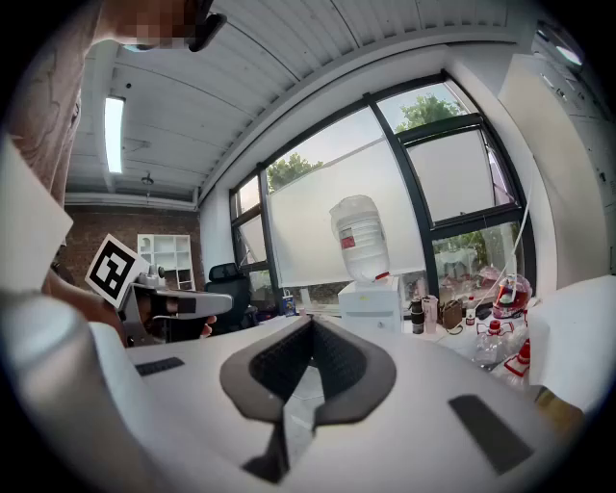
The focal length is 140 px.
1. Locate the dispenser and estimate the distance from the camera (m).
column 370, row 294, 0.6 m
